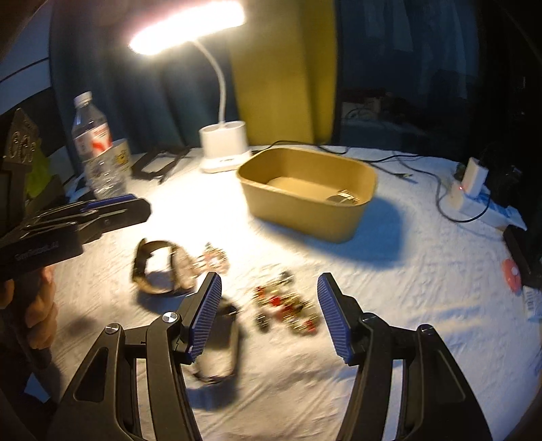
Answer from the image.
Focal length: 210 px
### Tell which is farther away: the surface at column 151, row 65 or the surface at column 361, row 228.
surface at column 151, row 65

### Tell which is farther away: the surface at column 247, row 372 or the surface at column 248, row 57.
surface at column 248, row 57

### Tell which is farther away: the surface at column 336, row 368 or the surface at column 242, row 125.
surface at column 242, row 125

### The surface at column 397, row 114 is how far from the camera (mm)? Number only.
359

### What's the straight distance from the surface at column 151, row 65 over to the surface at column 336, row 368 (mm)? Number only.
614

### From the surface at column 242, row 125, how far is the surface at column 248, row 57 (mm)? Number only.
151

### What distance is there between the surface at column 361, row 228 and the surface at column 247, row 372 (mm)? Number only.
198

